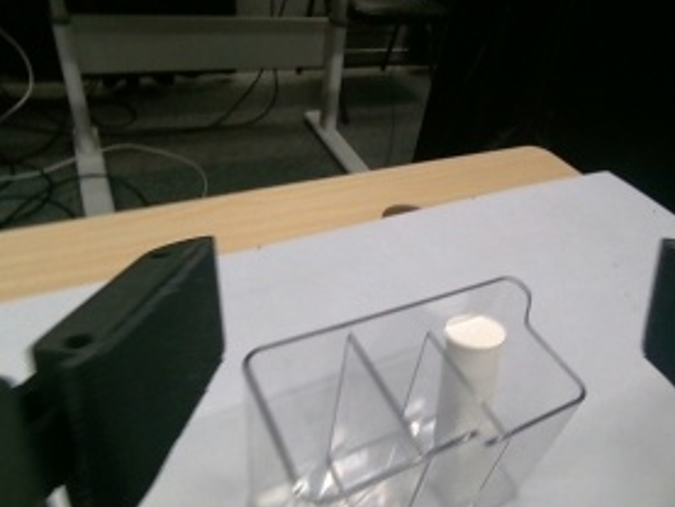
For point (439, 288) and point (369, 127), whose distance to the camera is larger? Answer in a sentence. My answer is point (369, 127).
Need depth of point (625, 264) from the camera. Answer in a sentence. The camera is 424 mm from point (625, 264).
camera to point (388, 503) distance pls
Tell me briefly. Roughly 181 mm from the viewpoint.
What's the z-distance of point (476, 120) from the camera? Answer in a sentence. That's 1336 mm.
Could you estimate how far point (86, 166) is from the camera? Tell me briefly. 1553 mm from the camera.
